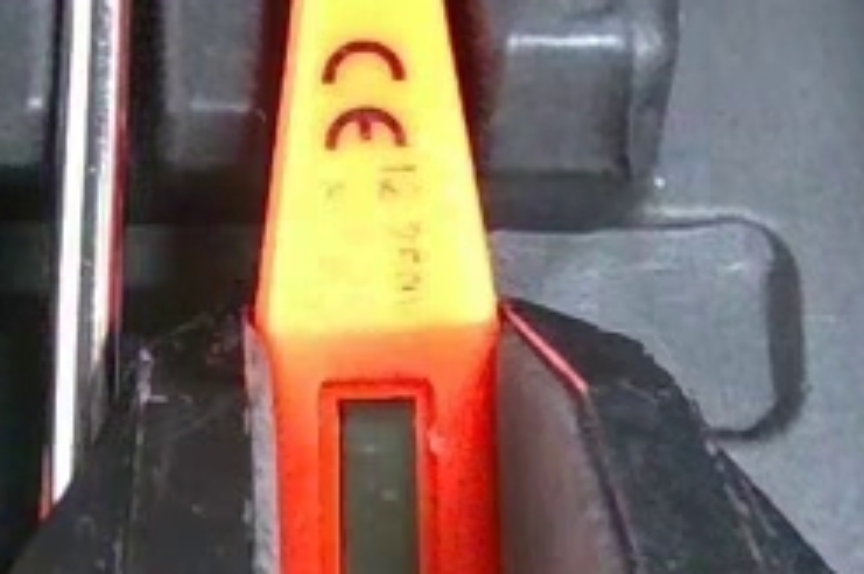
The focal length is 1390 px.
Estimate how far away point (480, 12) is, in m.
0.10
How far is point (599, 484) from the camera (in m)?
0.07
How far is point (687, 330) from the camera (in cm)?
11.7
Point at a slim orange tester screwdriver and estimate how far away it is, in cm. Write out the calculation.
Pixel: (376, 453)
Edges: (259, 292), (490, 285)
Size in the image = √((490 − 259)² + (292 − 285)²) = 231 px
Actual size ≈ 1.6 cm
Depth = focal length × actual size ÷ size in the image = 1390 × 1.6 ÷ 231 = 9.6 cm
